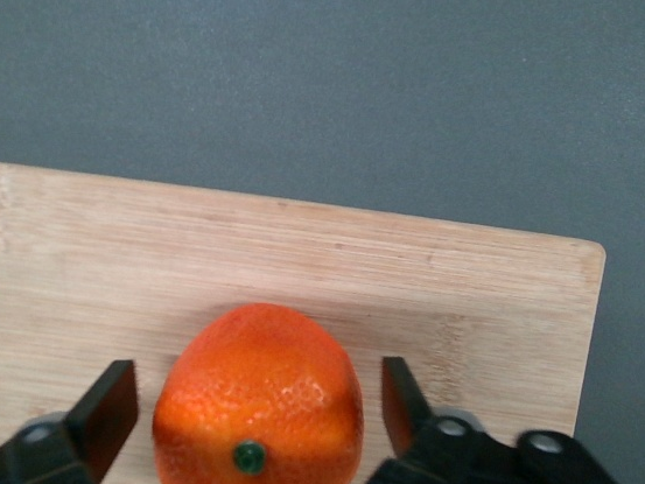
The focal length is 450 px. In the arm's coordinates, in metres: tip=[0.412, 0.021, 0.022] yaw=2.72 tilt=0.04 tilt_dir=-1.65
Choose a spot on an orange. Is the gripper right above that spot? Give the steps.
Orange: at (258, 413)
Going straight down, the gripper lands at: (260, 390)
Gap right in the image ≈ 0.003 m
Gap up in the image ≈ 0.011 m (as if seen from straight overhead; perspective puts the point's pixel below the landing spot)
Image right, in the arm's axes = (cos(yaw), sin(yaw)) = (cos(2.72), sin(2.72)) = (-0.912, 0.409)
Image up, in the arm's axes = (-sin(yaw), cos(yaw)) = (-0.409, -0.912)
Move = gap right * image right + gap up * image up = 0.003 * (-0.912, 0.409) + 0.011 * (-0.409, -0.912) = (-0.007, -0.009) m
New position = tip + move = (0.412, 0.021) + (-0.007, -0.009) = (0.405, 0.012) m
Length of the move = sqrt((-0.007)^2 + (-0.009)^2) = 0.011 m
Lined up (within 0.02 m)? 0.011 < 0.02, so yes
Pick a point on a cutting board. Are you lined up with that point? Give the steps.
Cutting board: at (50, 275)
Going straight down, the gripper lands at: (260, 390)
Gap right in the image ≈ -0.084 m
Gap up in the image ≈ 0.041 m
Image right, in the arm's axes = (cos(yaw), sin(yaw)) = (cos(2.72), sin(2.72)) = (-0.912, 0.409)
Image up, in the arm's axes = (-sin(yaw), cos(yaw)) = (-0.409, -0.912)
Move = gap right * image right + gap up * image up = -0.084 * (-0.912, 0.409) + 0.041 * (-0.409, -0.912) = (0.060, -0.072) m
New position = tip + move = (0.412, 0.021) + (0.060, -0.072) = (0.472, -0.051) m
Length of the move = sqrt(0.060^2 + (-0.072)^2) = 0.094 m
Lined up (within 0.02 m)? 0.094 >= 0.02, so no
